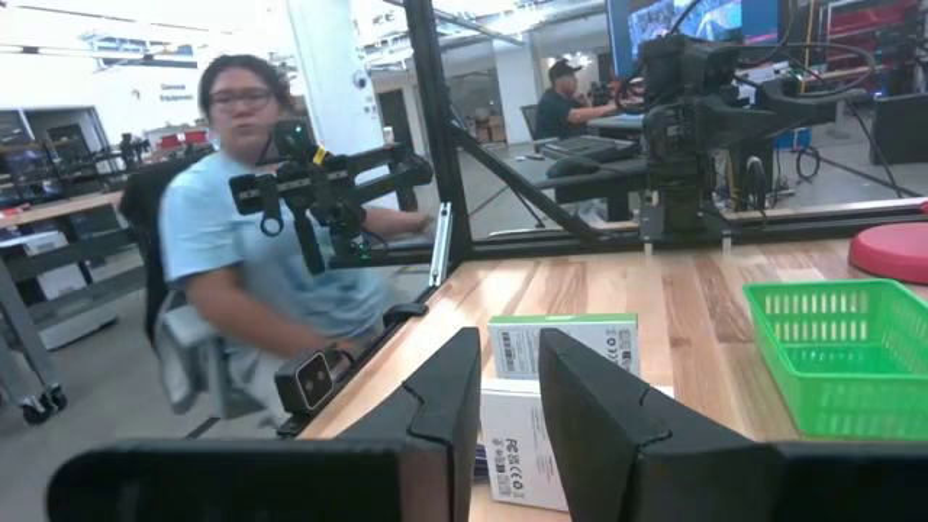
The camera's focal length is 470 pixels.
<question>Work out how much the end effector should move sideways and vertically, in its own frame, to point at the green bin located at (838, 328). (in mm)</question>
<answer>316mm right, 140mm down</answer>
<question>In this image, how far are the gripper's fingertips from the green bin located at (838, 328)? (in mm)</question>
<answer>436mm</answer>
